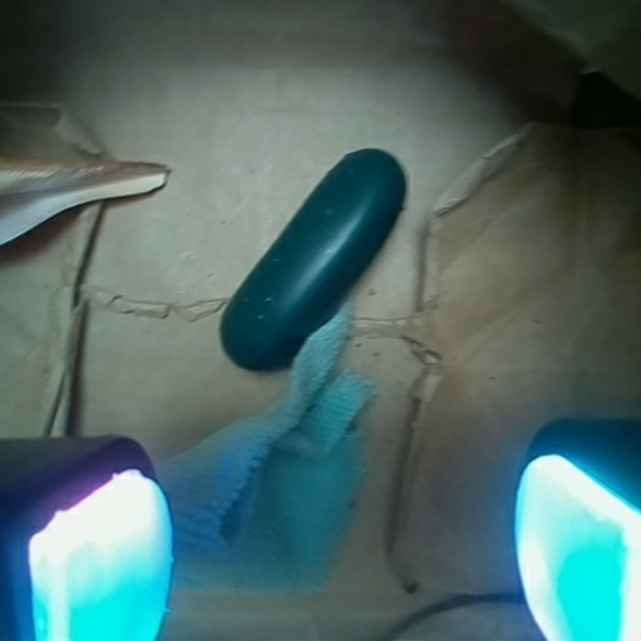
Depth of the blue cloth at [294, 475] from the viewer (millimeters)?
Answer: It's 134 millimeters away.
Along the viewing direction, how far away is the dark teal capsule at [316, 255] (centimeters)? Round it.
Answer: Around 13 centimeters.
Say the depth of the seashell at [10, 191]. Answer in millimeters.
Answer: About 123 millimeters from the camera.
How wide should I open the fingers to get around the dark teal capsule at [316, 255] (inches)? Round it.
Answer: It measures about 1 inch.
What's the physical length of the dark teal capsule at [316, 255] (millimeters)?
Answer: I'd say 72 millimeters.
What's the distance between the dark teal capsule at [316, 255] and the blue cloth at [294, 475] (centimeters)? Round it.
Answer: Best guess: 6 centimeters.
